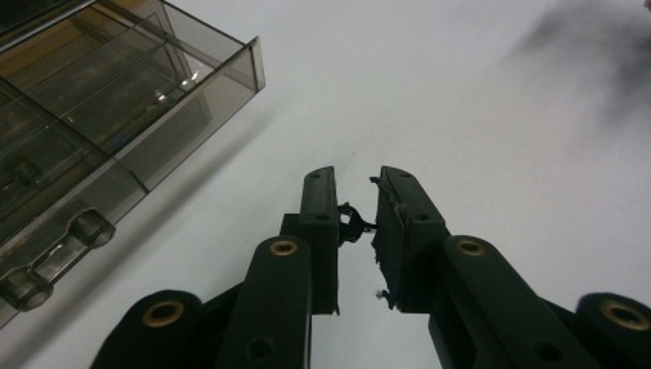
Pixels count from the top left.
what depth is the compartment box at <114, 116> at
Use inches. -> It's about 7.1 in away.
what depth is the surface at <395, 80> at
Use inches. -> It's about 11.0 in away.
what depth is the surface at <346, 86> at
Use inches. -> It's about 10.8 in away.
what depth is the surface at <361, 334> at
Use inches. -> It's about 7.0 in away.
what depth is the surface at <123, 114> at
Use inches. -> It's about 7.2 in away.
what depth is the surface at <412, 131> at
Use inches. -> It's about 9.9 in away.
